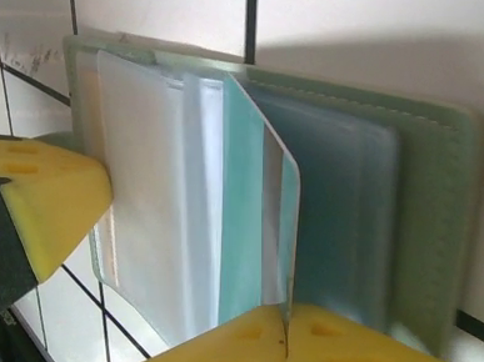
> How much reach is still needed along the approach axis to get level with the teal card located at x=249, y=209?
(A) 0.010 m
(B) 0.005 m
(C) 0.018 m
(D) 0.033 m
(D)
